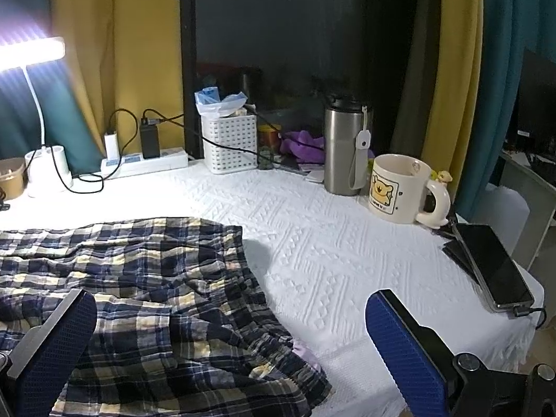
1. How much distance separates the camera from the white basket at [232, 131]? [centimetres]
approx. 61.1cm
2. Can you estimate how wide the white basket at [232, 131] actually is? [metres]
approx. 0.108m
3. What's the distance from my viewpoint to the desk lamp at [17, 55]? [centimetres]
approx. 40.5cm
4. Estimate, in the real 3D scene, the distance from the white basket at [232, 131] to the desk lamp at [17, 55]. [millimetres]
approx. 420mm
